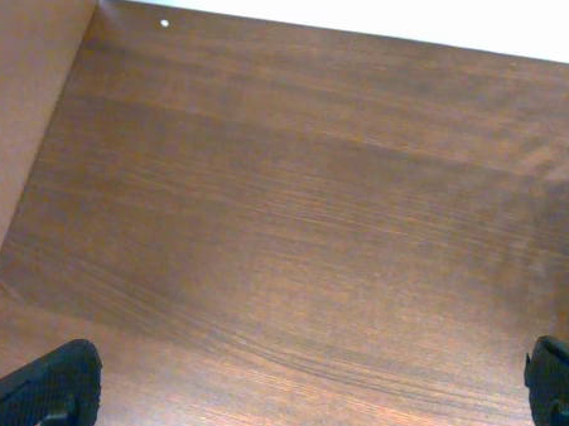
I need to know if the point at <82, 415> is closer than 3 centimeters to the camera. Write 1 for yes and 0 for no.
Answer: 0
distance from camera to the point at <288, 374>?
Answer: 44.2 centimeters.
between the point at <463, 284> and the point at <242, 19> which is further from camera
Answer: The point at <242, 19>.
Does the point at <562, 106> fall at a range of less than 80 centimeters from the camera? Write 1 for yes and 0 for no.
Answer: 1
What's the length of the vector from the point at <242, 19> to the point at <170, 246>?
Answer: 31.6 centimeters.
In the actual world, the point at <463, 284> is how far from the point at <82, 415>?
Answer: 41.5 centimeters.
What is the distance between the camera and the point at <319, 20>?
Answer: 52.7 centimeters.
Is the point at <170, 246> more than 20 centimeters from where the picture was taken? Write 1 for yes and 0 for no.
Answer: 1
